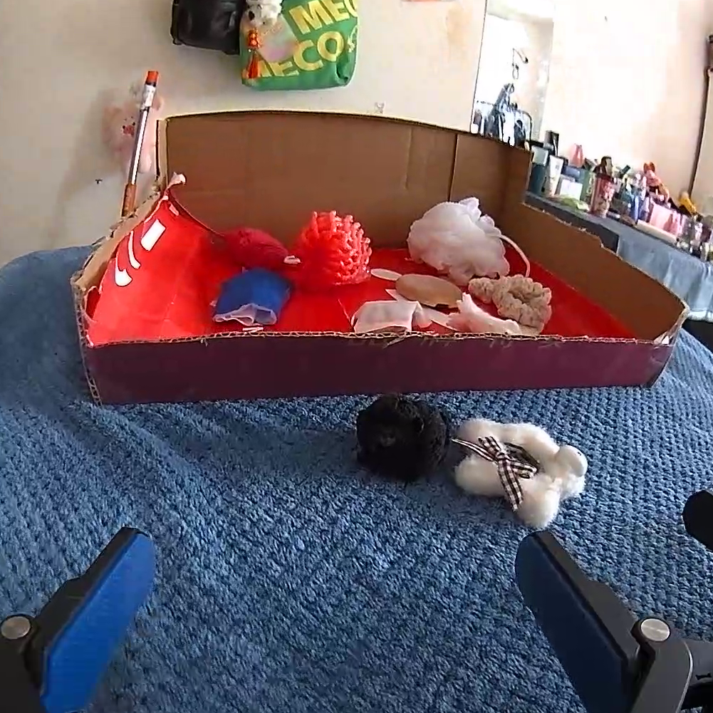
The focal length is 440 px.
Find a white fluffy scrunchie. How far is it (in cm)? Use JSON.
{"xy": [559, 479], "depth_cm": 16.3}
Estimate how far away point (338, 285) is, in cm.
29.3
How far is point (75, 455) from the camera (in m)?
0.162
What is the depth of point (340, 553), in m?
0.143
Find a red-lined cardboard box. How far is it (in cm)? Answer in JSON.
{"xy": [263, 170], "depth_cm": 35.8}
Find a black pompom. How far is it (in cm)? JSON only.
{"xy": [401, 434], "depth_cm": 16.5}
